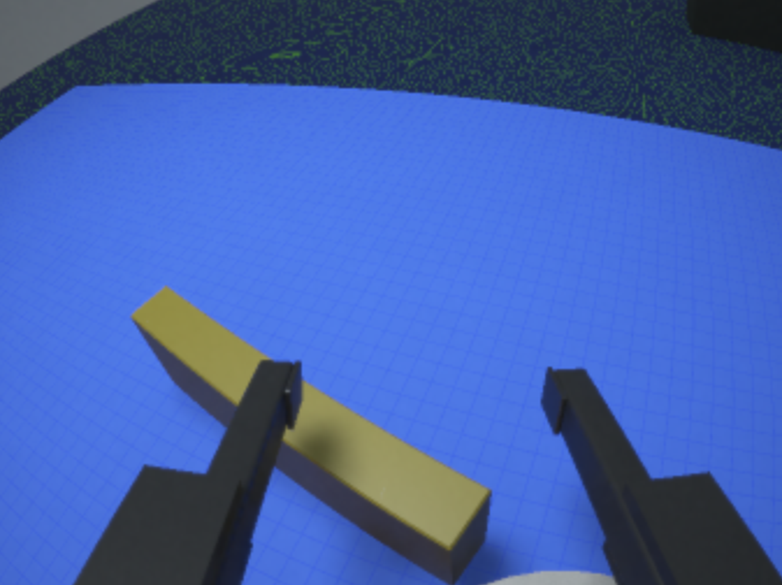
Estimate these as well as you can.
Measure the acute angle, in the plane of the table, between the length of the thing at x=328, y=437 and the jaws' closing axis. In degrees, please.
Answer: about 35°
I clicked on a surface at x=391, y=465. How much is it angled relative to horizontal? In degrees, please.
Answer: about 0°
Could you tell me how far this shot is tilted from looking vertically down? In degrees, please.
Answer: about 44°
